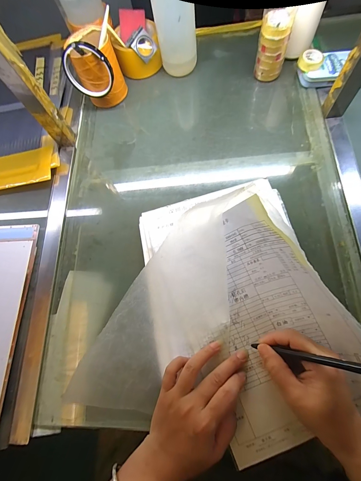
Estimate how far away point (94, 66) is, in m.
0.422
